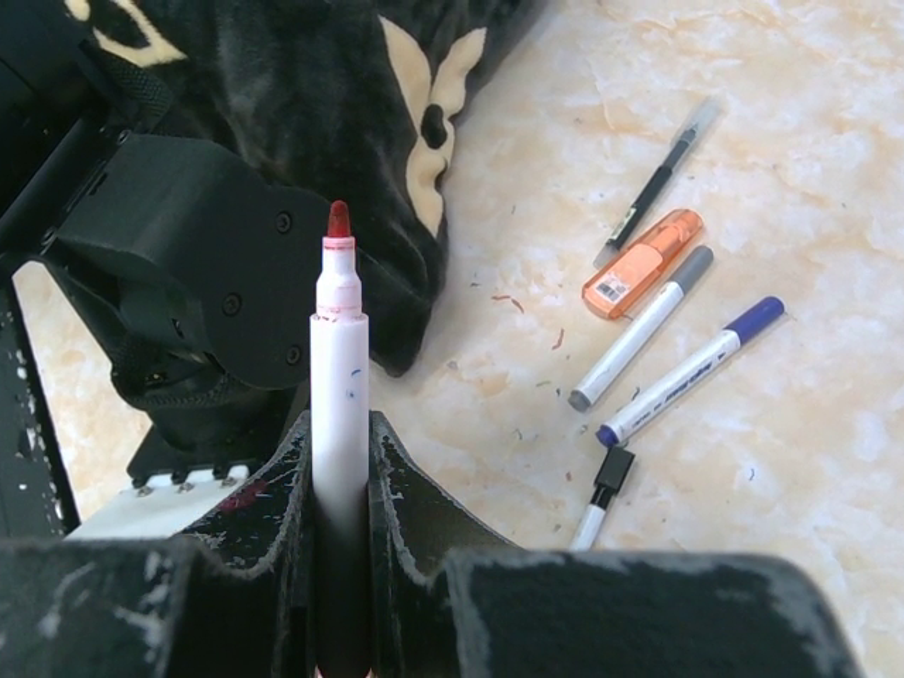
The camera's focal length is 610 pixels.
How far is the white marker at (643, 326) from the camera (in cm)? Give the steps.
Real span ≈ 12.3 cm
Edge pixels: (575, 407), (710, 249)
Span in the image = sqrt((710 - 575)^2 + (407 - 249)^2) = 208 px
Depth = focal length * real span / span in the image = 610 * 12.3 / 208 = 36.1 cm
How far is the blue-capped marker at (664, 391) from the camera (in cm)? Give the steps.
Real span ≈ 12.4 cm
Edge pixels: (602, 441), (779, 301)
Span in the image = sqrt((779 - 602)^2 + (441 - 301)^2) = 226 px
Depth = focal length * real span / span in the image = 610 * 12.4 / 226 = 33.5 cm
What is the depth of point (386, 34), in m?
0.337
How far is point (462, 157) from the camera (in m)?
0.442
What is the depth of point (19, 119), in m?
0.176
